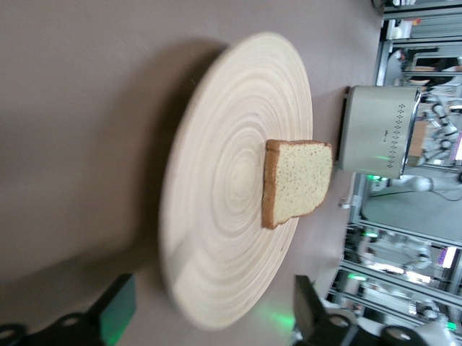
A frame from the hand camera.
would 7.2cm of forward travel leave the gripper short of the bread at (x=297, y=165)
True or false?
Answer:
true
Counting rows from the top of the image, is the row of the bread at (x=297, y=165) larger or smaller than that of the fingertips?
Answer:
smaller
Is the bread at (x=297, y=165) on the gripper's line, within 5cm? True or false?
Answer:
false
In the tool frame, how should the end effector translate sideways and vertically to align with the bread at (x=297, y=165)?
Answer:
8.8cm right, then 6.0cm up
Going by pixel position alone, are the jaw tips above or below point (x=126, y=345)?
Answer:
above
